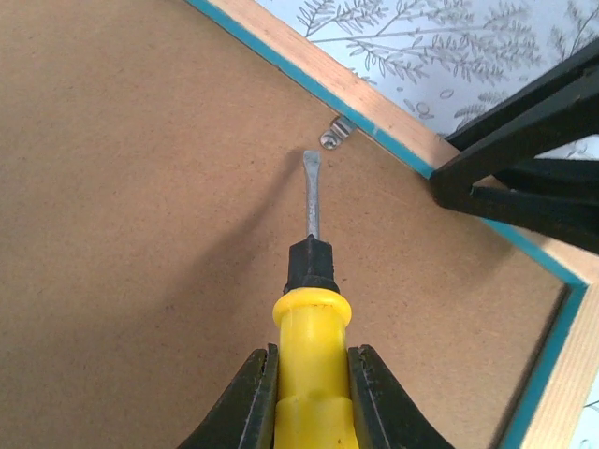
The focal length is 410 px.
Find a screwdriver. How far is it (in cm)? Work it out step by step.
Pixel: (313, 312)
Edge pixels: (278, 300), (345, 299)
Size in the image = √((345 − 278)² + (300 − 299)²) = 67 px
Actual size ≈ 1.6 cm
Distance = focal length × actual size ÷ size in the image = 410 × 1.6 ÷ 67 = 9.8 cm
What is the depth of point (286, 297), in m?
0.095
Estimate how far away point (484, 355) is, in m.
0.151
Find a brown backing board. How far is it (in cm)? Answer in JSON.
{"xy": [109, 131], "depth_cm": 14.8}
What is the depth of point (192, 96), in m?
0.159
